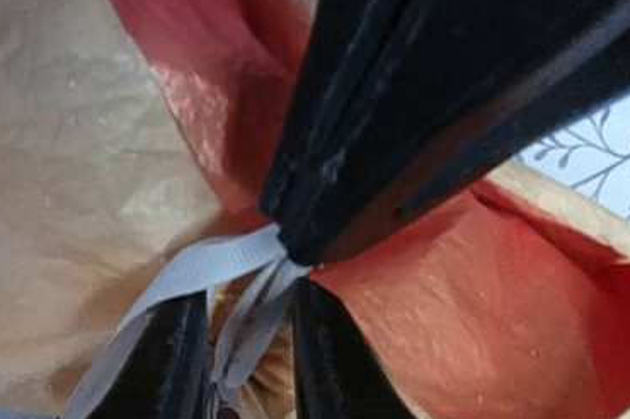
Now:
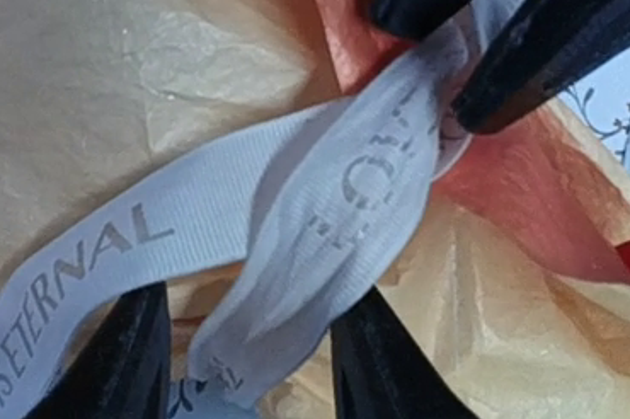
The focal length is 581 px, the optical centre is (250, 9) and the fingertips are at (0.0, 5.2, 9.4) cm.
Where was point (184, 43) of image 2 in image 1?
[142, 91]
